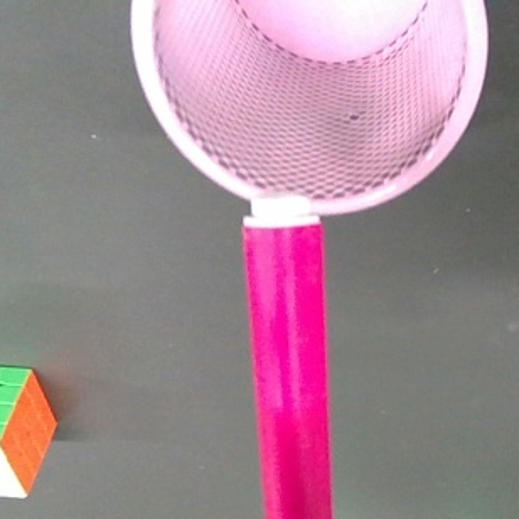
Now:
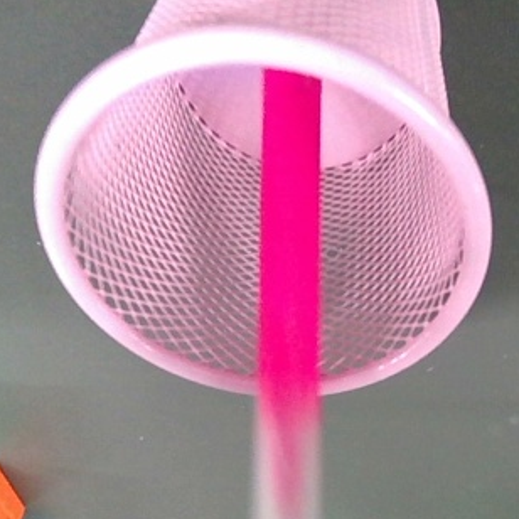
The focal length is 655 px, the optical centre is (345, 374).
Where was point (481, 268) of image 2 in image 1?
[480, 78]
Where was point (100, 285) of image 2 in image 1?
[171, 101]
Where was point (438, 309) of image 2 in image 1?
[445, 124]
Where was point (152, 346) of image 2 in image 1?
[210, 161]
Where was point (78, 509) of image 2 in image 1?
[106, 426]
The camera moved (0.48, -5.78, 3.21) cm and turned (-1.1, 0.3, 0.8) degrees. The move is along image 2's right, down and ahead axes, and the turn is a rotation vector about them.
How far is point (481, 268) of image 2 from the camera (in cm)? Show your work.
Match in image 1: (480, 78)
Lens distortion: small
Corrected for the turn = (480, 78) rotated by (1.1, -0.3, -0.8) degrees = (473, 61)
Shift in y = 61 − 268 = -207 px
Pixels from centre = 61 − 374 = -313 px
Depth = (focal length × move down − pixels from centre × move ahead) ÷ shift = (655 × (-5.78) − (-313) × 3.21) ÷ (-207) = (-3785.9 − (-1004.73)) ÷ (-207) = -2781.17 ÷ (-207) = 13.4 cm
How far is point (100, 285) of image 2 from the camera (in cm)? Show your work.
Match in image 1: (171, 101)
Lens distortion: small
Corrected for the turn = (171, 101) rotated by (1.1, -0.3, -0.8) degrees = (162, 88)
Shift in y = 88 − 285 = -197 px
Pixels from centre = 88 − 374 = -286 px
Depth = (focal length × move down − pixels from centre × move ahead) ÷ shift = (655 × (-5.78) − (-286) × 3.21) ÷ (-197) = (-3785.9 − (-918.06)) ÷ (-197) = -2867.84 ÷ (-197) = 14.6 cm
